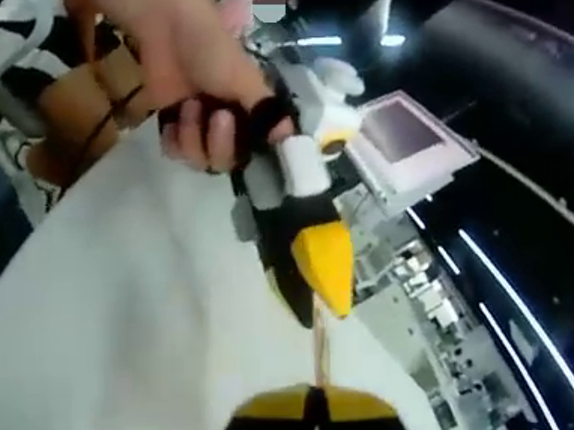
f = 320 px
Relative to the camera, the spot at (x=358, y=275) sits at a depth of 3.37 metres.
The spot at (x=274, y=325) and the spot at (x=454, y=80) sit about 0.77 metres from each other.
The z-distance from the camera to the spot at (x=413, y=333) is 2.52 metres.
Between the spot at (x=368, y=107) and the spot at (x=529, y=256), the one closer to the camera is the spot at (x=368, y=107).
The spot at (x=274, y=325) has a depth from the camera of 0.31 metres.
